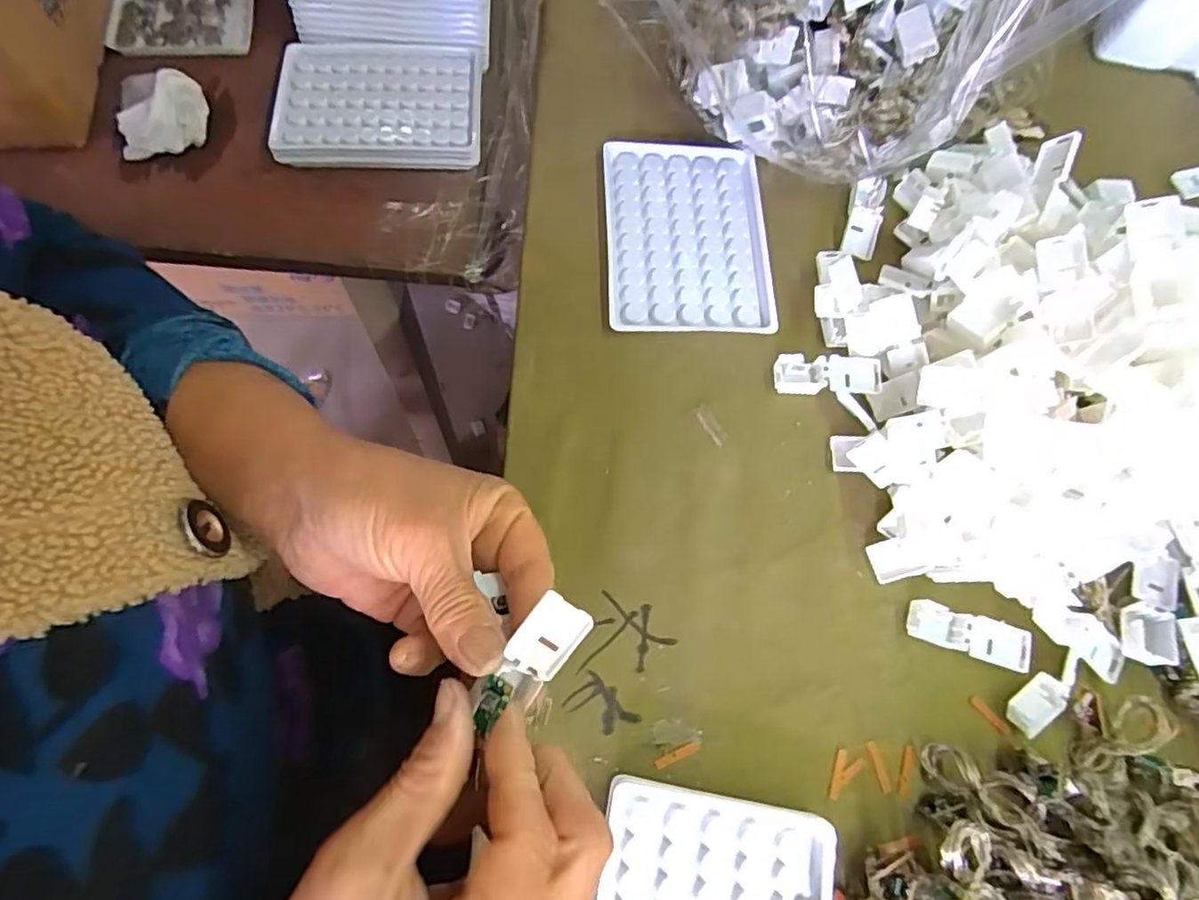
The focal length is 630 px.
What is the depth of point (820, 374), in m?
0.34
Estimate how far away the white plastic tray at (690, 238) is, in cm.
36.5
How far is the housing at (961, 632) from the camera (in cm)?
30.3
